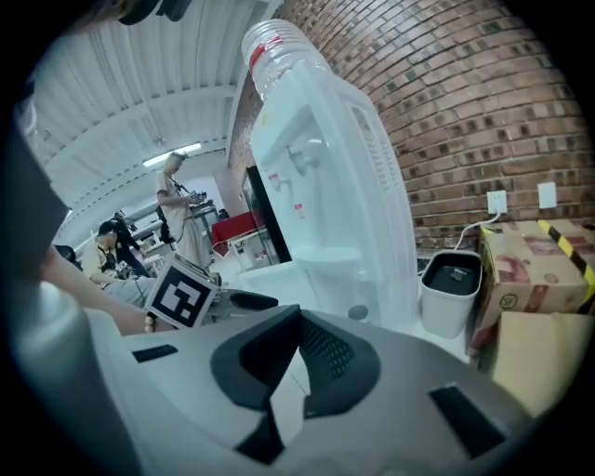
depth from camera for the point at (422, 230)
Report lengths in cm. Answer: Approx. 56.3 cm.
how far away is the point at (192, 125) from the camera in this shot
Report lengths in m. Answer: Approx. 1.732 m.
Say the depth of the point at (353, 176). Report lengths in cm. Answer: Approx. 20.6 cm.
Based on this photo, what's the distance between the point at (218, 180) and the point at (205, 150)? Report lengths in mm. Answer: Approx. 889 mm.
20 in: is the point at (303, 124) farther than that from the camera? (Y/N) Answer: N.
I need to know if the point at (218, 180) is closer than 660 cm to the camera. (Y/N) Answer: Y.
